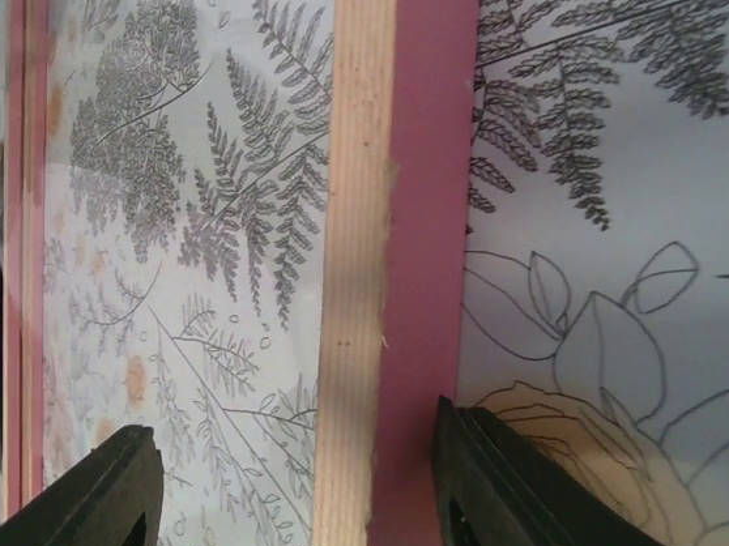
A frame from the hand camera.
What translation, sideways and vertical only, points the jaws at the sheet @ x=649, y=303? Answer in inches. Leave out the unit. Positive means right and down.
[1.9, -1.3]
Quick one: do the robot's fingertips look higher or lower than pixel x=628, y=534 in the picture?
higher
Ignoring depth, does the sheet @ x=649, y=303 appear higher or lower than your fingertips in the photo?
higher
